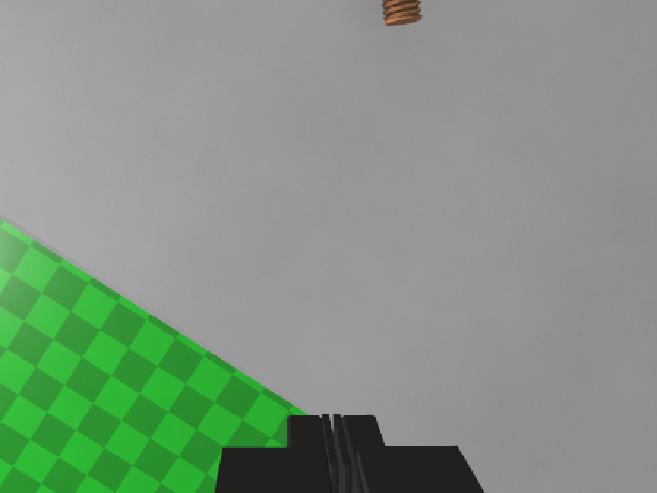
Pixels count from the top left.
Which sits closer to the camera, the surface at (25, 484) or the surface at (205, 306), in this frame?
the surface at (205, 306)
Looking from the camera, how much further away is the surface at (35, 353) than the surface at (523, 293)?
26.5 inches
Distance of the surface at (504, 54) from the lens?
10.0 inches
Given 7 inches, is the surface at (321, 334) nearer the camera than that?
nope
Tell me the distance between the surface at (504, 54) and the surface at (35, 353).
32.1 inches
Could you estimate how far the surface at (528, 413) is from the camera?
10.5 inches
